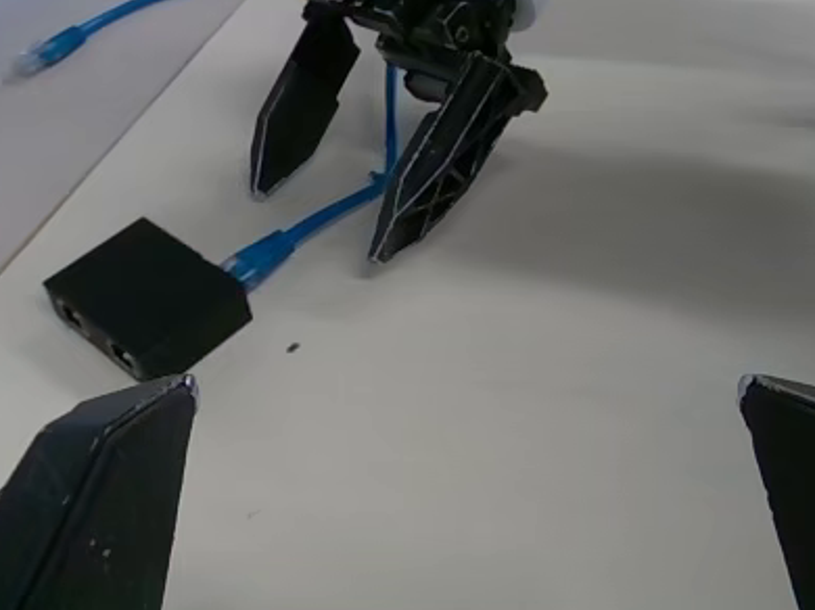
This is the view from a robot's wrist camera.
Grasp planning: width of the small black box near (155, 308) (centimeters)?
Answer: 4.8cm
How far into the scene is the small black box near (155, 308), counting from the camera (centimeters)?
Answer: 27.2cm
